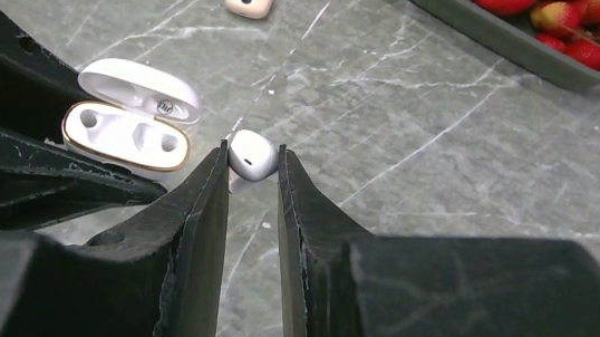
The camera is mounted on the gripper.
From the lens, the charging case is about 186 millimeters away.
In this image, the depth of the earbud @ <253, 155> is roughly 137 millimeters.
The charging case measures 44 millimeters across.
